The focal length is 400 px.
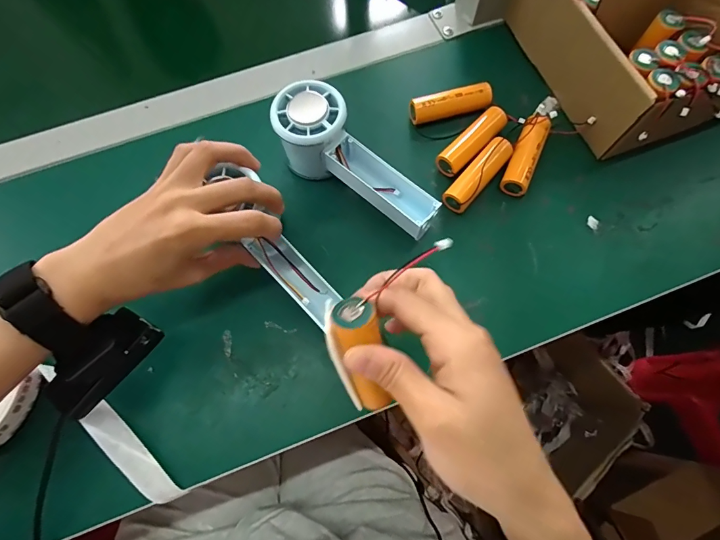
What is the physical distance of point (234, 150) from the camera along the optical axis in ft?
0.863

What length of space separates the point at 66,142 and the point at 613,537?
1034 millimetres

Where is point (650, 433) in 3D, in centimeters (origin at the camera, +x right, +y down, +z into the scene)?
(67.4, 38.1, 92.0)

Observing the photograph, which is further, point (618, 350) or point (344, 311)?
point (618, 350)

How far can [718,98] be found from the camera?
0.293 metres

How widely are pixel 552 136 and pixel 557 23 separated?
9.0 cm

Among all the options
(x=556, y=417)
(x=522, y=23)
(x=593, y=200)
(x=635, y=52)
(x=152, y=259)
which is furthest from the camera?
(x=556, y=417)

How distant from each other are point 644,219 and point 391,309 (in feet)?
0.881

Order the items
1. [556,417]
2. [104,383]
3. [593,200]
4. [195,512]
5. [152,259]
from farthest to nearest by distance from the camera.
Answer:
[556,417] → [195,512] → [593,200] → [104,383] → [152,259]

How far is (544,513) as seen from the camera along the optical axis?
0.164 metres

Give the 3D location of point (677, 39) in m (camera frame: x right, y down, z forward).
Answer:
(0.242, -0.175, 0.302)

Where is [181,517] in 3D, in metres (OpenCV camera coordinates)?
(-0.188, 0.261, 0.417)

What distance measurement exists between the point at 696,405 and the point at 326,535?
0.825m

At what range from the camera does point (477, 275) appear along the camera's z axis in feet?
1.046

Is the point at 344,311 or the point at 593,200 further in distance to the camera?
the point at 593,200

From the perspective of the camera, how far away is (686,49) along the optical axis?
0.976ft

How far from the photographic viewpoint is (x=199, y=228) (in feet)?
0.742

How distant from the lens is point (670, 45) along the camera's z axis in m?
0.297

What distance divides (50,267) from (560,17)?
41.7 centimetres

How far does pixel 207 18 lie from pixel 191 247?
3.379ft

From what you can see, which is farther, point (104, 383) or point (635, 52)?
point (635, 52)

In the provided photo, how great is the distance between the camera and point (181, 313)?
1.002ft

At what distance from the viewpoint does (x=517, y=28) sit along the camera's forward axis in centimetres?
38.5
